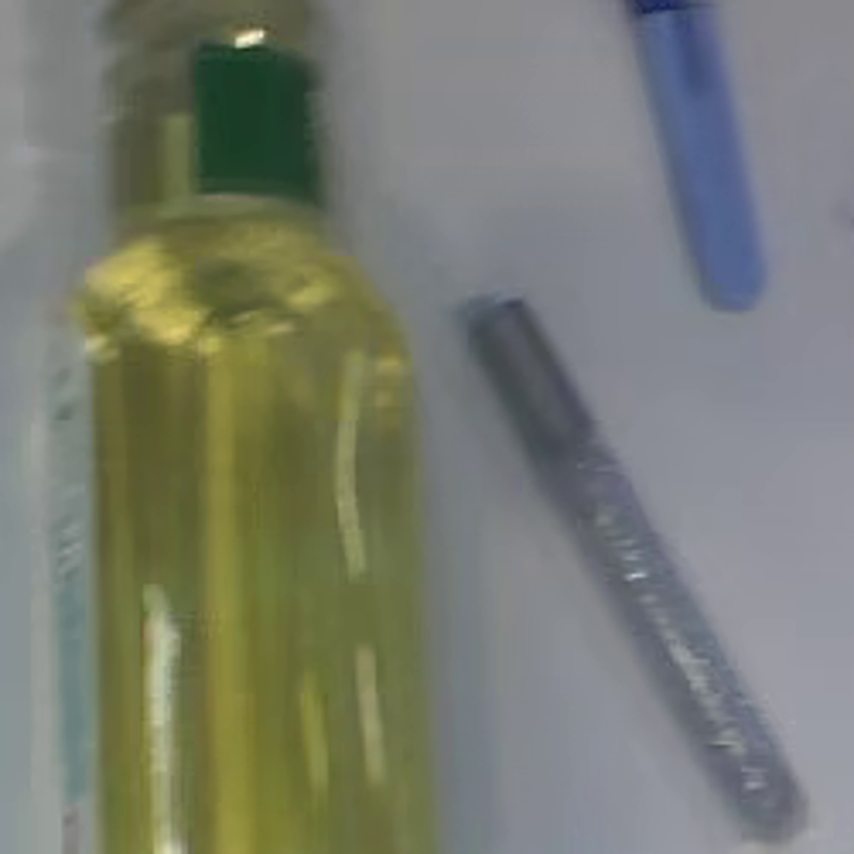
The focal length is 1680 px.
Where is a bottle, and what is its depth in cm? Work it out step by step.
Position in the image: (240, 609)
Opposite edges: (55, 491), (420, 475)
Span in the image = √((420 - 55)² + (491 - 475)²) = 365 px
Actual span ≈ 6.2 cm
Distance = focal length × actual span / span in the image = 1680 × 6.2 / 365 = 28.5 cm
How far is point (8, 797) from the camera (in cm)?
31.4
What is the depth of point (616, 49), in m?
0.373
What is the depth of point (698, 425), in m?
0.367
